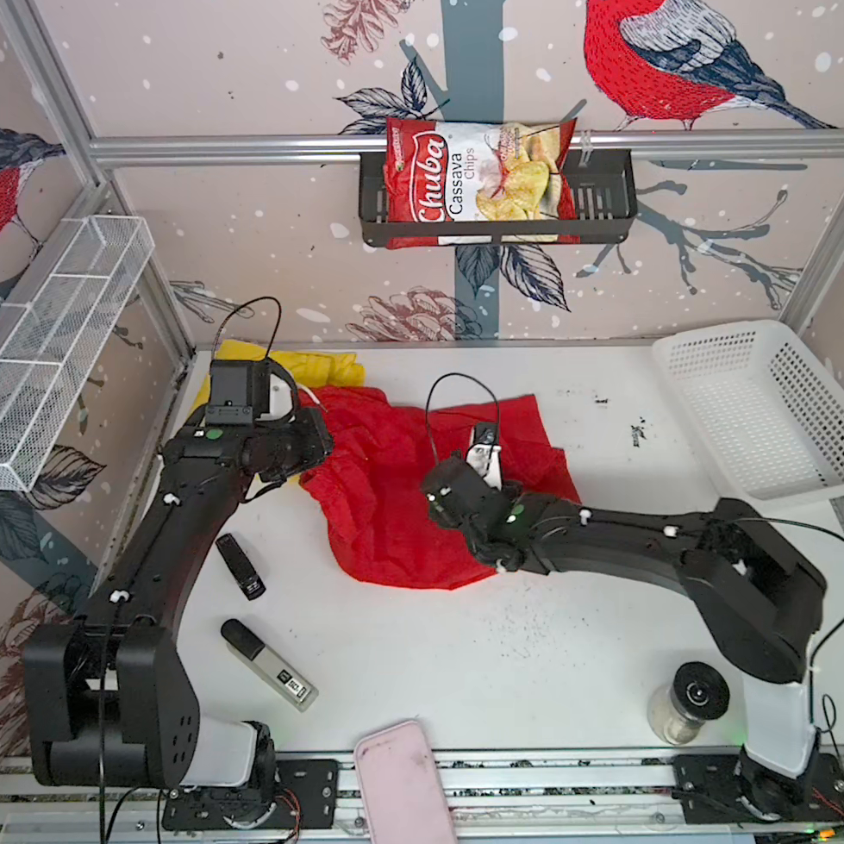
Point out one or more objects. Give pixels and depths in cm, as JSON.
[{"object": "jar with black lid", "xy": [697, 693], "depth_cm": 71.3}, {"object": "pink silicone case", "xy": [417, 842], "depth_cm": 69.0}, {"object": "red cassava chips bag", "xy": [436, 170], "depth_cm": 90.8}, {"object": "grey white remote device", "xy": [292, 684], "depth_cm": 79.8}]
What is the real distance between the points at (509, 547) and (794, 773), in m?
0.35
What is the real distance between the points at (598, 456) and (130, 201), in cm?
89.8
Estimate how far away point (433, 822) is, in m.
0.70
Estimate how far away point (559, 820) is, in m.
0.73
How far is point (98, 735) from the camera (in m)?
0.43
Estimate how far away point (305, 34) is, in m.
0.88
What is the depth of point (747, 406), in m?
1.15
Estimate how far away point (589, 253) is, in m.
1.17
